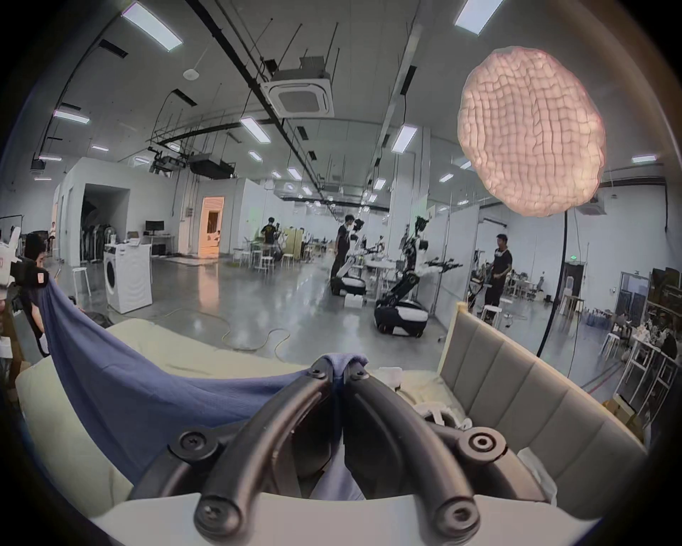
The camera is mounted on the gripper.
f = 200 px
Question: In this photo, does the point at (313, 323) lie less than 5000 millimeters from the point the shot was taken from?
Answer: Yes.

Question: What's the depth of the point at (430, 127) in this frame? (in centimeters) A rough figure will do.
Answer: 447 centimeters from the camera.

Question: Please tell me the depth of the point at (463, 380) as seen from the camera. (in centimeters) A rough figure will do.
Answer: The point at (463, 380) sits about 67 centimeters away.

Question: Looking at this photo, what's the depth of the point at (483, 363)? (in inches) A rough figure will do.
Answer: I'd say 23 inches.

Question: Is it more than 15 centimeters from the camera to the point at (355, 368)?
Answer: No.

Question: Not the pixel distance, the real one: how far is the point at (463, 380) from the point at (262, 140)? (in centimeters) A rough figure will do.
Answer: Roughly 552 centimeters in a straight line.

